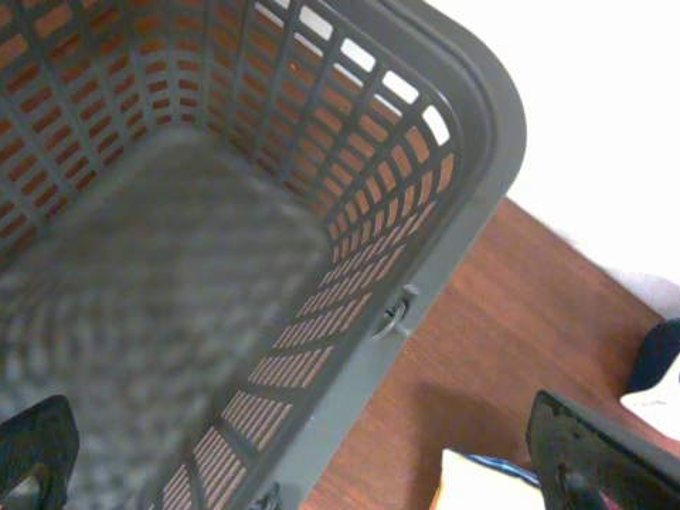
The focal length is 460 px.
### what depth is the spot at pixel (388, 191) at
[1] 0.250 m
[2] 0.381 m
2

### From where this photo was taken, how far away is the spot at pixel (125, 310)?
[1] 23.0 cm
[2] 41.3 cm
2

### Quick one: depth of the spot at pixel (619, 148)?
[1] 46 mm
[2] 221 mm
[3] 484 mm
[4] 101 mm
3

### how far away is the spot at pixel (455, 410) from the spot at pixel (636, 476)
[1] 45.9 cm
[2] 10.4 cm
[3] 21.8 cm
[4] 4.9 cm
1

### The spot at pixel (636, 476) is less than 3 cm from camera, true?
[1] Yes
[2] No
2

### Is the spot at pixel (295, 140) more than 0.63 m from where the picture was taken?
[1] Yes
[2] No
2

